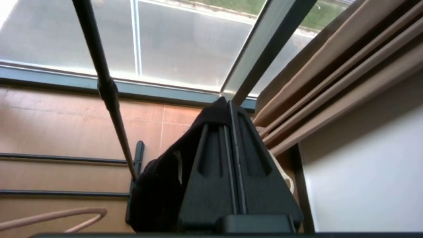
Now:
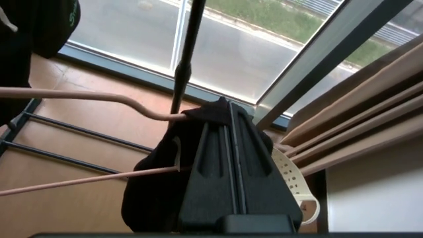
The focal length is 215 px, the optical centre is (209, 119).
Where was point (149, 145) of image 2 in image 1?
[116, 157]
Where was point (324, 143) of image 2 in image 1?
[291, 119]
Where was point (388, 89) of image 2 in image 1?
[338, 58]
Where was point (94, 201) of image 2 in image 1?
[67, 229]
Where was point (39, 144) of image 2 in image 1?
out of view
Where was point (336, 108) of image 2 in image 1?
[294, 84]
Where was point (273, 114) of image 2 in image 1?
[239, 97]
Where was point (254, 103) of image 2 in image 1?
[219, 91]
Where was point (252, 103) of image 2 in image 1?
[216, 91]
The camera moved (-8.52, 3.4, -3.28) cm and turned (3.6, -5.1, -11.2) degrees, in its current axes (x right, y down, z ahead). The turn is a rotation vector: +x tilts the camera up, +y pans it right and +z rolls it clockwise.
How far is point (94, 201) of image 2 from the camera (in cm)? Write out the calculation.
Same point in image 1: (67, 229)
Lens distortion: small
With the camera's turn undone = (67, 229) rotated by (-3.6, 5.1, 11.2) degrees = (70, 212)
Parallax in x = 70 - 94 = -24 px
Pixels from centre = 70 - 209 = -139 px
Depth = (focal length · move right - pixels from centre · move ahead) / parallax = (215 · (-8.52) - (-139) · (-3.28)) / (-24) = (-1831.8 - 455.92) / (-24) = -2287.72 / (-24) = 95.3 cm
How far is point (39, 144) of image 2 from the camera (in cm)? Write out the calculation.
Same point in image 1: out of view, so can't triangulate
Estimated depth ≈ 99.7 cm
